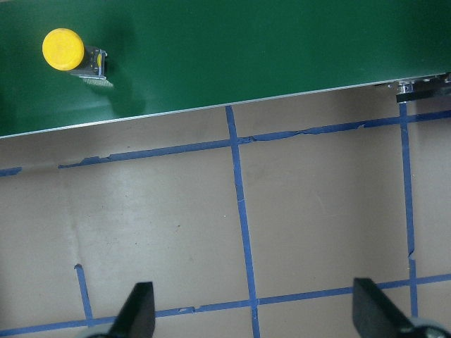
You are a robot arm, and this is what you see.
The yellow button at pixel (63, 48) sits 304 mm from the camera.
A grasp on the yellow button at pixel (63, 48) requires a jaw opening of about 37 mm.
